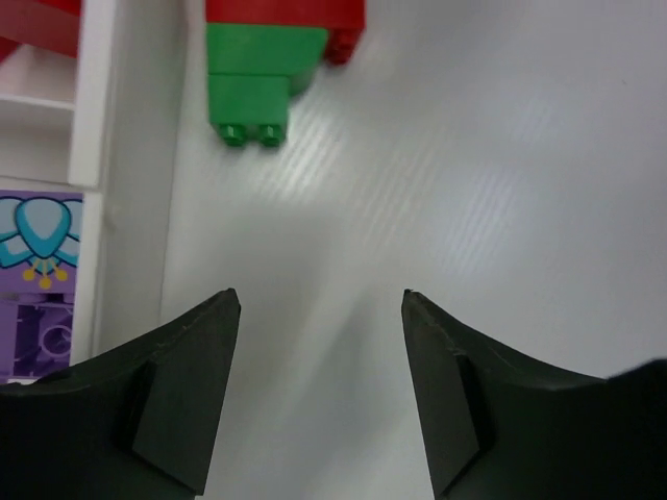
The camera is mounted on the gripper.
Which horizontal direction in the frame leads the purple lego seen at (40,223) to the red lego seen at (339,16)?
Right
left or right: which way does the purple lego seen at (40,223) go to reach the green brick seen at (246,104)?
Right
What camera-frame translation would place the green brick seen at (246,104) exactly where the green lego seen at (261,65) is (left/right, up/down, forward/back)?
0.6 centimeters to the right; 1.5 centimeters up; 0.1 centimeters back
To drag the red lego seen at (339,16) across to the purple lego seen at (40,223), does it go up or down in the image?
Down
